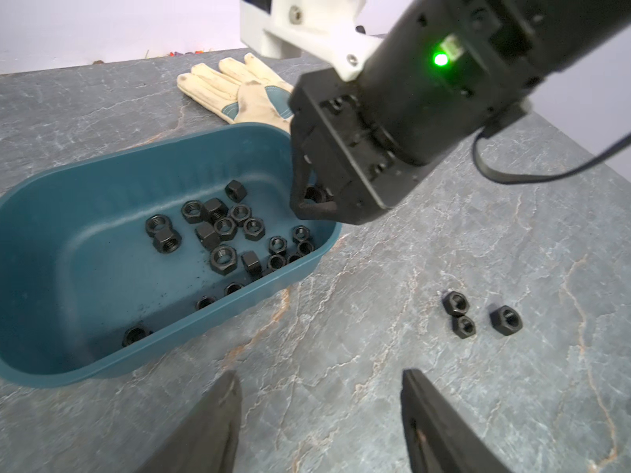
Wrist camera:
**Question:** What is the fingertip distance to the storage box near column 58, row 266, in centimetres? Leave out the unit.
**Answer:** 25.9

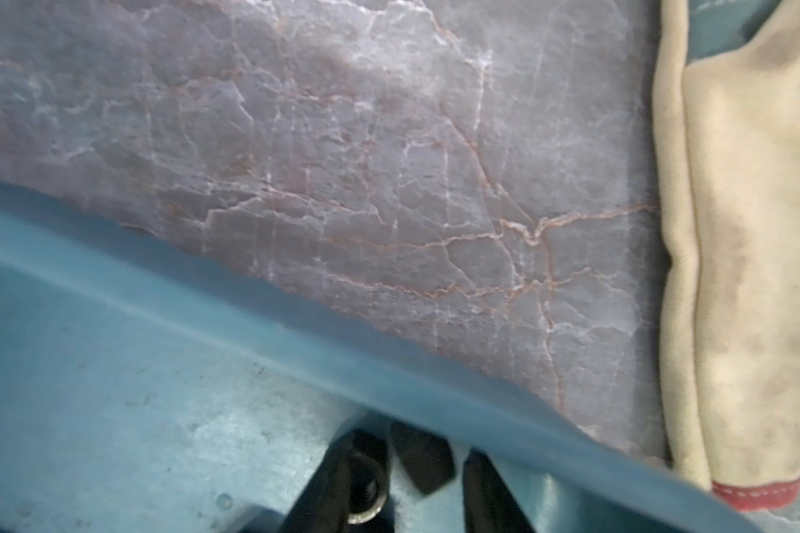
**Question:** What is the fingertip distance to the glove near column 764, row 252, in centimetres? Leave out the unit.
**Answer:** 12.0

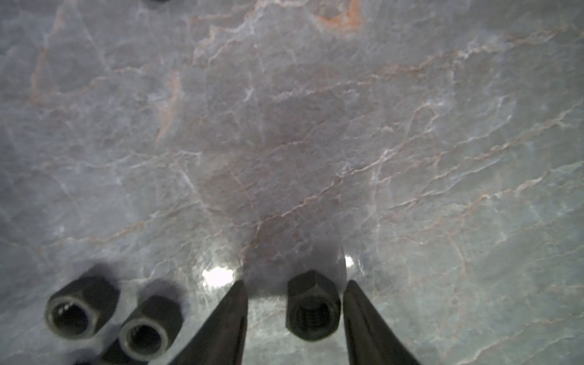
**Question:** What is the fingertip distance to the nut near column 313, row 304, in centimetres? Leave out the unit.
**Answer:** 1.0

